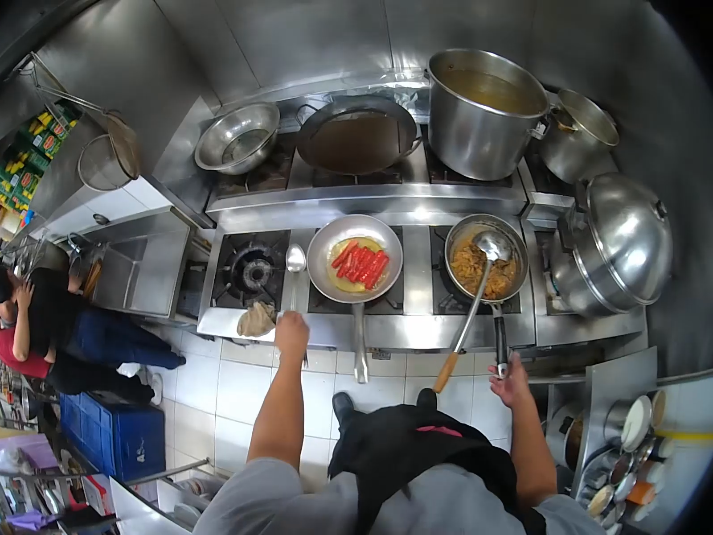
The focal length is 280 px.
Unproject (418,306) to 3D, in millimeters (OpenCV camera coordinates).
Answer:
(188, 116, 811)

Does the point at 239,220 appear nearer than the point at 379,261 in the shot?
No

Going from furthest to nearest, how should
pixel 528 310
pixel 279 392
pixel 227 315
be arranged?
1. pixel 227 315
2. pixel 528 310
3. pixel 279 392

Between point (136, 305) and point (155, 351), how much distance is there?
0.800 metres

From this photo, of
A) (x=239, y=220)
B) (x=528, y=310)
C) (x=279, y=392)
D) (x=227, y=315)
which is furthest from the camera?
(x=239, y=220)

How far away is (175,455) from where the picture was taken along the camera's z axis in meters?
1.197

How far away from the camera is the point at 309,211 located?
96.3cm

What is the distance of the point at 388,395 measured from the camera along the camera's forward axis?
1.319m

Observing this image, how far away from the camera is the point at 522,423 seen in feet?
1.401

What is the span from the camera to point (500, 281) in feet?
2.450

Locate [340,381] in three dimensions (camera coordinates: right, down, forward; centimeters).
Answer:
(-8.1, 61.6, 139.4)

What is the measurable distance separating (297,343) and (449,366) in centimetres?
37.6

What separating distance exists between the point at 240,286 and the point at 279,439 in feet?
2.341

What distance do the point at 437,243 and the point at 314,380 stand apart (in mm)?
1019

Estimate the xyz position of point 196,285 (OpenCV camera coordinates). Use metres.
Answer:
(-0.840, 0.094, 1.269)

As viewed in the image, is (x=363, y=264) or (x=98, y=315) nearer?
(x=363, y=264)

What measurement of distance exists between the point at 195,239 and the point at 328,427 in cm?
116.3

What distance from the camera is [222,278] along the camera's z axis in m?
0.920

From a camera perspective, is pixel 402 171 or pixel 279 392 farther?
pixel 402 171

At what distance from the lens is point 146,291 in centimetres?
86.5

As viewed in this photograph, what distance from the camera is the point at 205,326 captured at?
0.871 metres

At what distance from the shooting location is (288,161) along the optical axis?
3.007 feet

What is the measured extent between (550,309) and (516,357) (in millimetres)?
289
